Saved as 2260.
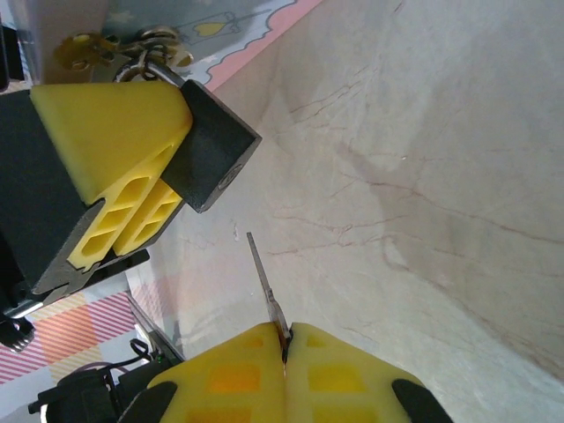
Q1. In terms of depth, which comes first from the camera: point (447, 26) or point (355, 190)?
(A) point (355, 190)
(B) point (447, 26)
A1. B

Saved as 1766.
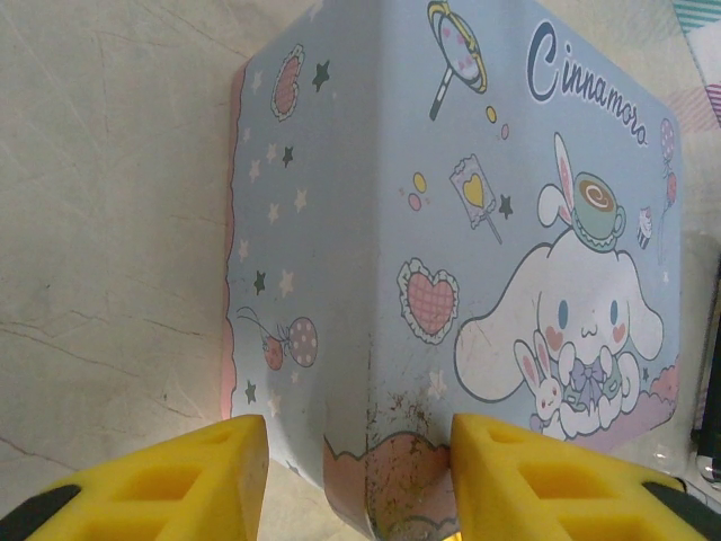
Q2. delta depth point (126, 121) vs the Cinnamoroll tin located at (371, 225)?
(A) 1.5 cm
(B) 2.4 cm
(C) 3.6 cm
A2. C

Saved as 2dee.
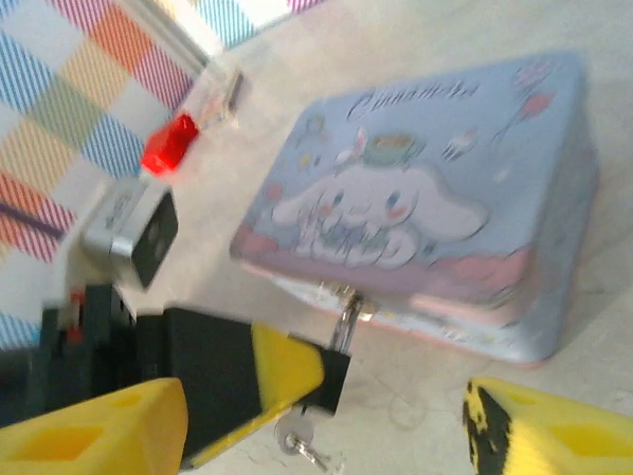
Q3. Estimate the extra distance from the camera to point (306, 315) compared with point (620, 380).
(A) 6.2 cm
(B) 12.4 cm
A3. B

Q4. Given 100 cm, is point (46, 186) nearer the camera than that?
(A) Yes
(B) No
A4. A

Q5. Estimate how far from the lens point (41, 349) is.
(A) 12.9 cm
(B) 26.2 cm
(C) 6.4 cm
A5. A

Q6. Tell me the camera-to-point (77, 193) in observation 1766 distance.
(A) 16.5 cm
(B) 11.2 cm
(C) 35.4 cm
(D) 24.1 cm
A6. B

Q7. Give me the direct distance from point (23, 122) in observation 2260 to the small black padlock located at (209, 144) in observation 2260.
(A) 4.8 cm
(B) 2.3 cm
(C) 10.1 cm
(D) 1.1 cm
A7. A

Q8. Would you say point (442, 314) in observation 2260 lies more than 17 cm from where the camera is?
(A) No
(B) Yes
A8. A

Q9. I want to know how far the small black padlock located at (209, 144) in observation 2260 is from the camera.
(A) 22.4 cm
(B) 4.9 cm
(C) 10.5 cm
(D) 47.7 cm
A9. C

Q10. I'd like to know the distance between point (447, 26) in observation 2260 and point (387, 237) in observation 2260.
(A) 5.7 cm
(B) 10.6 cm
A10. A

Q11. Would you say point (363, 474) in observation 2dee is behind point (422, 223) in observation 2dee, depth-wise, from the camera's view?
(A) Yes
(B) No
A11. A

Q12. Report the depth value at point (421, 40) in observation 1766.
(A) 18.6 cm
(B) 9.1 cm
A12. B

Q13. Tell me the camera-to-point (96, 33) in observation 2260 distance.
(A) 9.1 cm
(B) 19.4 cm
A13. A

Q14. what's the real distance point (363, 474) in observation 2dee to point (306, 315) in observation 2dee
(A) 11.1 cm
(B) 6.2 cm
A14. A

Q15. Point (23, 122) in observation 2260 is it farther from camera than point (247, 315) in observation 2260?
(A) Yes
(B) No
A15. B

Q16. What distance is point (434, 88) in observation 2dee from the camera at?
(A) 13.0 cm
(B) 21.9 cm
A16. B

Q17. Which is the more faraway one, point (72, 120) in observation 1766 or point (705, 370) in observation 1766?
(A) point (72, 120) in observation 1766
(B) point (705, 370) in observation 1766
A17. B

